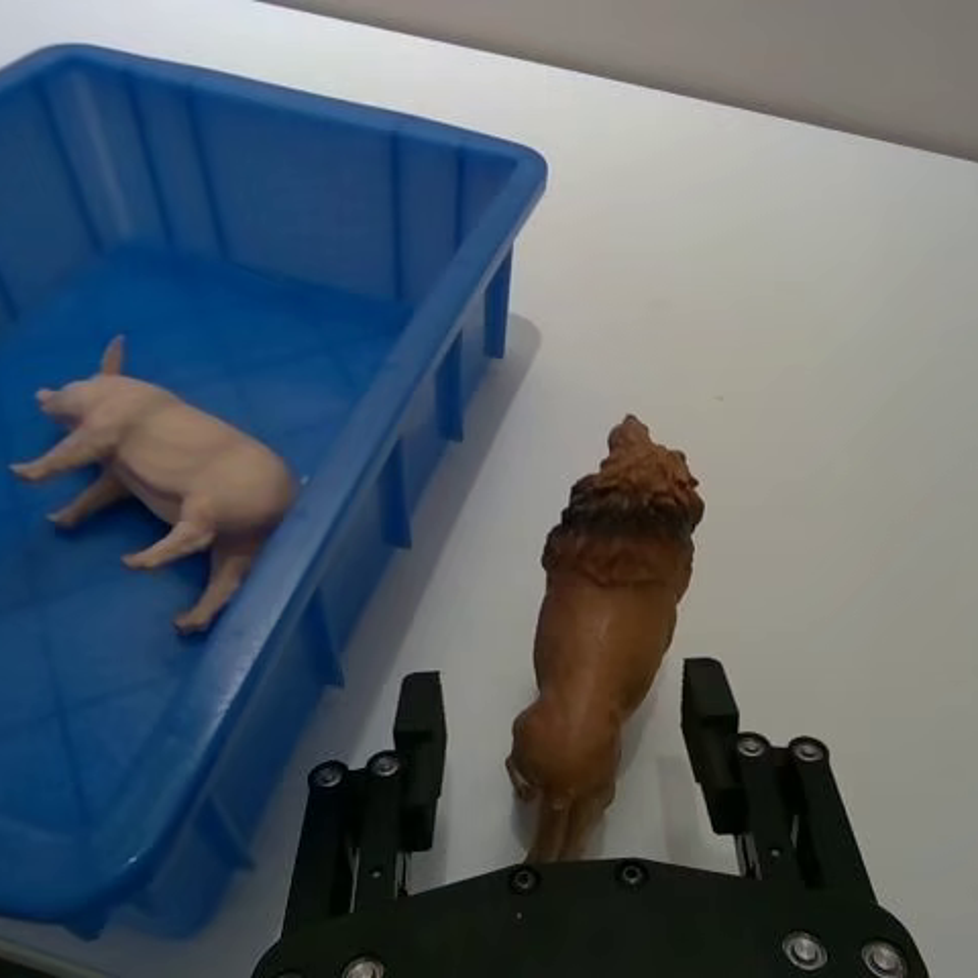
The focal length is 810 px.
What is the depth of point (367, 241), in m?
0.293
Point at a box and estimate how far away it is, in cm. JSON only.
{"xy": [302, 104], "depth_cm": 26.6}
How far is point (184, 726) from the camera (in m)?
0.126
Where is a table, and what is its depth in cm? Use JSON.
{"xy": [871, 408], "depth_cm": 30.6}
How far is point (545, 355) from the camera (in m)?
0.306
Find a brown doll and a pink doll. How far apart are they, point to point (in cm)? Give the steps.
Brown doll: pixel (606, 591), depth ≈ 17.1 cm
Pink doll: pixel (180, 469), depth ≈ 21.0 cm
Gap in the image plane ≈ 11.2 cm
Depth gap = 21.0 − 17.1 = 3.9 cm
Distance = √(gap in the image plane² + depth gap²) = √(11.2² + 3.9²) = 11.9 cm
